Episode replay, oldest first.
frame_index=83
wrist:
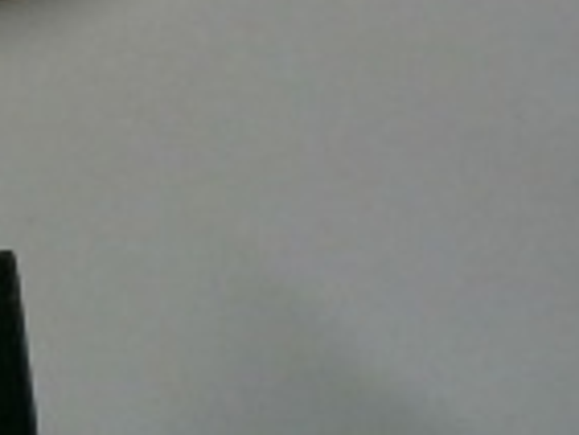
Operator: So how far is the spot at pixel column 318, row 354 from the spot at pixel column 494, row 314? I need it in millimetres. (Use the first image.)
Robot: about 25 millimeters
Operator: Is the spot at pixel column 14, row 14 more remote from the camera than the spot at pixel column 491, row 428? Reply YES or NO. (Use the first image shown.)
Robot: YES
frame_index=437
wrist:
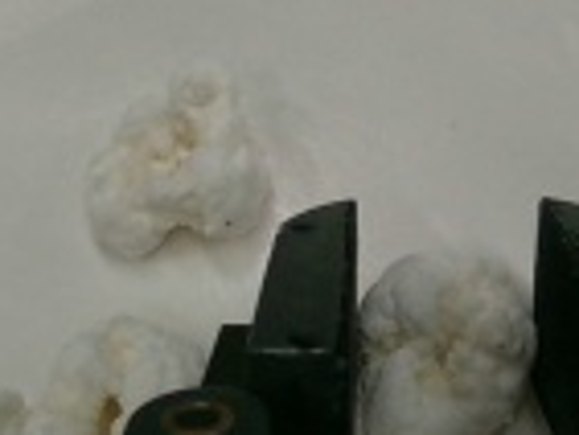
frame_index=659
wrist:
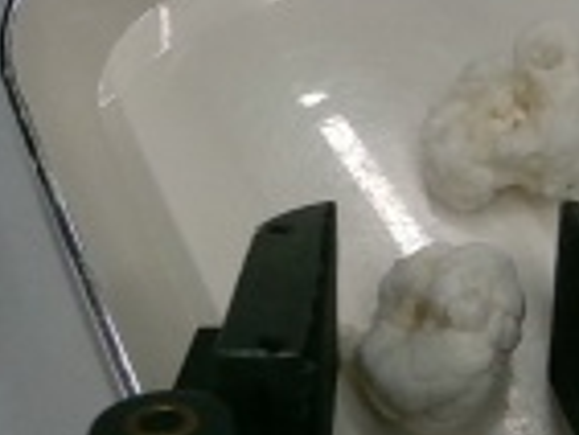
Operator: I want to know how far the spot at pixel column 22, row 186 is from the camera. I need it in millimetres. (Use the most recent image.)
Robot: about 139 millimeters
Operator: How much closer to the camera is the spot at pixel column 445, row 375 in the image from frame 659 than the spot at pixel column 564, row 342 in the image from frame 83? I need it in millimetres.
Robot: 25 millimeters
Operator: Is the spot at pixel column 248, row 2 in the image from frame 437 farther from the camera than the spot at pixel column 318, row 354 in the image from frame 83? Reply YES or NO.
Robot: YES
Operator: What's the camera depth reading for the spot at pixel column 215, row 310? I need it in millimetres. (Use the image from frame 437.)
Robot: about 119 millimeters
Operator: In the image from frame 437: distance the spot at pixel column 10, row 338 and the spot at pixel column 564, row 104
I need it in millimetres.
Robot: about 84 millimeters
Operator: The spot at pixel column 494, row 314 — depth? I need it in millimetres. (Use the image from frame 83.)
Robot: about 123 millimeters
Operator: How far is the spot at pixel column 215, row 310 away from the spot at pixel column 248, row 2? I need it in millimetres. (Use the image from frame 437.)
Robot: about 56 millimeters
